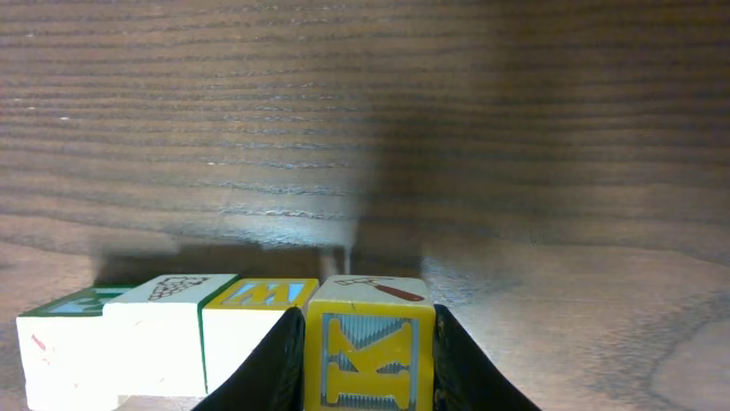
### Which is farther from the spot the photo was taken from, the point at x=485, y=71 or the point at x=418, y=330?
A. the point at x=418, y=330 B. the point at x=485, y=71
B

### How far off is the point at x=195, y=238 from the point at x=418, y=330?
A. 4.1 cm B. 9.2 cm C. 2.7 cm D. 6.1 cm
B

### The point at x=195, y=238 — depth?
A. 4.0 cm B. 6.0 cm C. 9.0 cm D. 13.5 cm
D

